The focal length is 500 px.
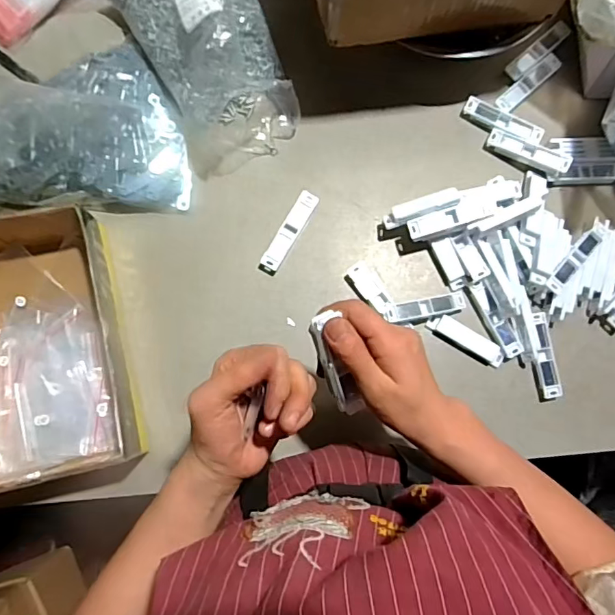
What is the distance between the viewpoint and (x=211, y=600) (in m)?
0.264

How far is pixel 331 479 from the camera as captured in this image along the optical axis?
15.94 inches

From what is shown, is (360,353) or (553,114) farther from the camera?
(553,114)

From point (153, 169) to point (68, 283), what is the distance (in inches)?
5.90

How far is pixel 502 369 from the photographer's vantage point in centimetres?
54.1

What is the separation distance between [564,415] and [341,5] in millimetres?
480

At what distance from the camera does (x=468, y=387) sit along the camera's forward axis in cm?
54.4

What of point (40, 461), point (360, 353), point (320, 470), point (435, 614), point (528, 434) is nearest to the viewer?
point (435, 614)

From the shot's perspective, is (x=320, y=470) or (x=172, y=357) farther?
(x=172, y=357)

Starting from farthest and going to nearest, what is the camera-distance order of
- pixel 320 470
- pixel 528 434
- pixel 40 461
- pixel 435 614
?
pixel 528 434 → pixel 40 461 → pixel 320 470 → pixel 435 614

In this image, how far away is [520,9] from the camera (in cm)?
50.1

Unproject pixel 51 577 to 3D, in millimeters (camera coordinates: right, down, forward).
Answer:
(-353, 375, 675)

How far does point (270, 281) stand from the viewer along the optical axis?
21.64 inches

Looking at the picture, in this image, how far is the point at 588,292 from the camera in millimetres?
539

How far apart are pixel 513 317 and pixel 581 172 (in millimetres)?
190

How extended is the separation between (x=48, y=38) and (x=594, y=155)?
0.622 meters

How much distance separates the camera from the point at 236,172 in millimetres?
566

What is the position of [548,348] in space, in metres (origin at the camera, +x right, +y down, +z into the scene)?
(0.267, 0.046, 0.533)

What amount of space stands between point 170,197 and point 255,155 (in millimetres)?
106

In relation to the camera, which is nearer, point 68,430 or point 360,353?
point 360,353

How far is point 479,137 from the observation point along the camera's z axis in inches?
22.81

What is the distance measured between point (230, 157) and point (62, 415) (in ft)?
1.063

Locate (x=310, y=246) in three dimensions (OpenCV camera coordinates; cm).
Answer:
(0.4, -6.5, 55.6)
